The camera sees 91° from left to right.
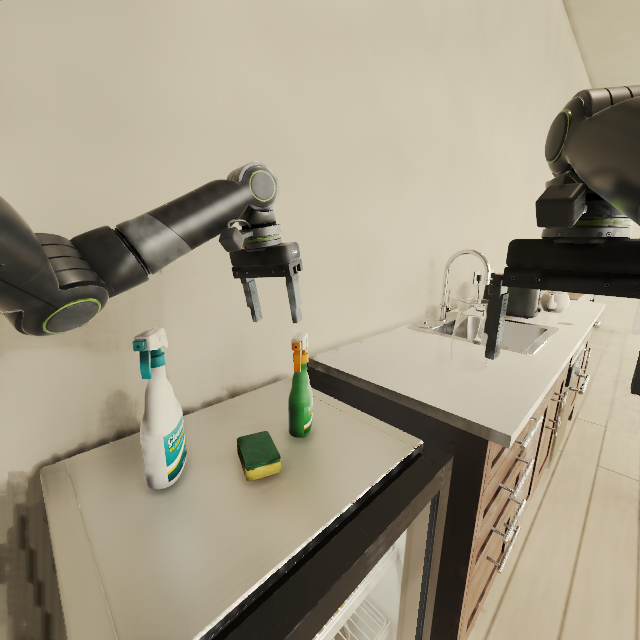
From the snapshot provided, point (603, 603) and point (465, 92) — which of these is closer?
point (603, 603)

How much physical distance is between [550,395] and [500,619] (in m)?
0.83

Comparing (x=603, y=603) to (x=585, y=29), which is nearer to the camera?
(x=603, y=603)

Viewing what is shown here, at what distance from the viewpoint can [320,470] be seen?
582 mm

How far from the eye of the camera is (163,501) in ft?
1.67

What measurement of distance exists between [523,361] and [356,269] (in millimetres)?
655

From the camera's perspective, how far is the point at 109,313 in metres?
0.65

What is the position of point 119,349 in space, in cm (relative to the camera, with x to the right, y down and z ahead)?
(-43.2, 6.4, 67.5)

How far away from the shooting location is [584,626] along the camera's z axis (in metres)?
1.09

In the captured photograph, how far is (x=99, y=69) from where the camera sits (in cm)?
57.1

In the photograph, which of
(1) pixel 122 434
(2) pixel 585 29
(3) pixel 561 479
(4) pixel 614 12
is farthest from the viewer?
(2) pixel 585 29

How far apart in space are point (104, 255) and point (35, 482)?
558mm

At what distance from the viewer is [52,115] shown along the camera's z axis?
1.768 feet

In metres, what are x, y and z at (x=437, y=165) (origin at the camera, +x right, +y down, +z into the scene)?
(0.554, -0.728, 1.475)

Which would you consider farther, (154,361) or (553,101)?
(553,101)

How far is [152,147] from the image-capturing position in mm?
651

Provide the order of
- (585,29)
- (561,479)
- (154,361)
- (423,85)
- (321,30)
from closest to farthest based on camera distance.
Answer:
(154,361) < (321,30) < (423,85) < (561,479) < (585,29)

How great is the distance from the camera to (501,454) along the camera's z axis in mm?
802

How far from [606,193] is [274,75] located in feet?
2.86

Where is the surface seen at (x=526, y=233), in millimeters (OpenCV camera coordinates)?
(1814, -760, 2751)

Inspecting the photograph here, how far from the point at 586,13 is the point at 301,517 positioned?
154.79 inches

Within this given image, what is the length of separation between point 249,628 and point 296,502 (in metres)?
0.17

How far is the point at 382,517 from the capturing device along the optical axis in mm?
488
